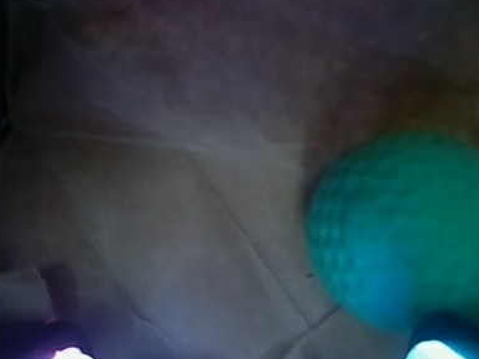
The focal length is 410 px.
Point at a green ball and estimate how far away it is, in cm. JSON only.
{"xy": [415, 229], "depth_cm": 6.6}
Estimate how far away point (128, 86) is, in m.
0.087
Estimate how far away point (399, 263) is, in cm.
6.7
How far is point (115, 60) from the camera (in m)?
0.083
